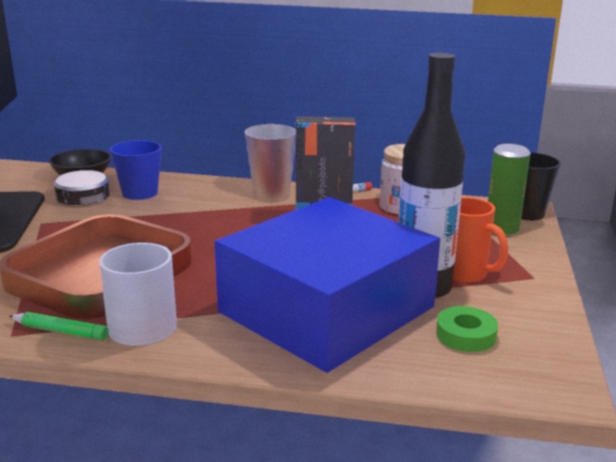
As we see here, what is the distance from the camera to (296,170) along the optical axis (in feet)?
3.474

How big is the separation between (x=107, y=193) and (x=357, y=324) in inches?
23.50

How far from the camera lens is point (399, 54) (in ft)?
5.006

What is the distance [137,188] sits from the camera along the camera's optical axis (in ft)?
3.979

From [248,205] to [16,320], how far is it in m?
0.444

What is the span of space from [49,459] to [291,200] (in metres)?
0.929

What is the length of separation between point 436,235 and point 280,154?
37.5 centimetres

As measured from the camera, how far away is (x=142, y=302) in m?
0.807

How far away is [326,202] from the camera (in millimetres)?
965

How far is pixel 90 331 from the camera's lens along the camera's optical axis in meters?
0.831

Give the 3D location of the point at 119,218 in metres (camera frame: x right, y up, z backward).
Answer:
(-0.274, 0.018, -1.075)

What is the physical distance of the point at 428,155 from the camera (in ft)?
2.791

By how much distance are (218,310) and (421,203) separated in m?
0.278

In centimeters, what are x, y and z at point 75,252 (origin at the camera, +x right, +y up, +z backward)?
(-32.4, -3.0, -103.5)

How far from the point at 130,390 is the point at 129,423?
109.0 cm

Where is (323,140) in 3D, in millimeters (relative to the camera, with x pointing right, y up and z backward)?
(22, 129, -1039)

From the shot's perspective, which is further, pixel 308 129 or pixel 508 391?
pixel 308 129

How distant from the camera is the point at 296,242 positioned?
85.1 centimetres

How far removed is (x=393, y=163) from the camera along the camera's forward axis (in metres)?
1.137
